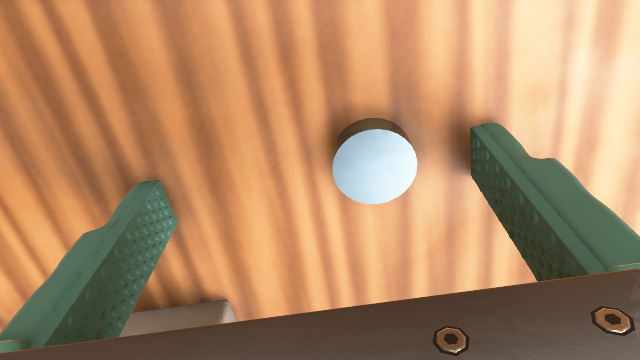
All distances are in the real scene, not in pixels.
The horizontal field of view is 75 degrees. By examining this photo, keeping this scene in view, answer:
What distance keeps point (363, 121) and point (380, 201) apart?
0.03 meters

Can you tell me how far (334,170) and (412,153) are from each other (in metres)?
0.03

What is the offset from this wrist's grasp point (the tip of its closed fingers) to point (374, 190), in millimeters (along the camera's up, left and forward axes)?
(-5, -21, -9)

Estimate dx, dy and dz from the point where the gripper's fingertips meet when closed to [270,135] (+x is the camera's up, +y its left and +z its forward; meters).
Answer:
(0.014, 0.015, -0.008)

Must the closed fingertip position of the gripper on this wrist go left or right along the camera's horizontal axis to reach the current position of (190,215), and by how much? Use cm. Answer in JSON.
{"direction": "left", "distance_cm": 4.8}

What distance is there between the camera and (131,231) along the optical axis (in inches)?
5.06

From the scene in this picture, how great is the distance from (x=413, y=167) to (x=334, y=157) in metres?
0.03

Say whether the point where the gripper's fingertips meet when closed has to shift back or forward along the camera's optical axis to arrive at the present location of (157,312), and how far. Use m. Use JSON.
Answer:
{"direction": "forward", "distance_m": 0.030}

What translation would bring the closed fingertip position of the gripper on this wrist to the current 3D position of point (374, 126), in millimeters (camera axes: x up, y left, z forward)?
(16, -19, -18)

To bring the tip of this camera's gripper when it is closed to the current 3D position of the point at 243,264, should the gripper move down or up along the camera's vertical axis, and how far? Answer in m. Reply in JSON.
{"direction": "down", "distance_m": 0.036}

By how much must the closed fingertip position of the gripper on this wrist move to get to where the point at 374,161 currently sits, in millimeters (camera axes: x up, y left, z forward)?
(5, -20, -15)

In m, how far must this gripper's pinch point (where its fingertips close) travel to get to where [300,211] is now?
0.02

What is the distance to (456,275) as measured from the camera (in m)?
0.17

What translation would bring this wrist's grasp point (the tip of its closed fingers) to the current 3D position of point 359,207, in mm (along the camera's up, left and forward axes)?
(-11, -17, 6)

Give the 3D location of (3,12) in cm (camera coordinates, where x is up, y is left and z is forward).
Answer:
(5.0, 9.5, 12.6)

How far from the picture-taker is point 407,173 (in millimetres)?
140

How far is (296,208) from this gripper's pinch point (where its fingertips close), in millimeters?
15

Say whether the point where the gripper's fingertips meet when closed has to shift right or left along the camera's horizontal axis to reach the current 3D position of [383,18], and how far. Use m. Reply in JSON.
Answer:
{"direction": "right", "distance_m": 0.021}

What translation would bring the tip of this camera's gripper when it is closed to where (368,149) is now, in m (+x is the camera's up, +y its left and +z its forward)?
(0.009, -0.018, -0.017)

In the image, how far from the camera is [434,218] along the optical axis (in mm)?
161
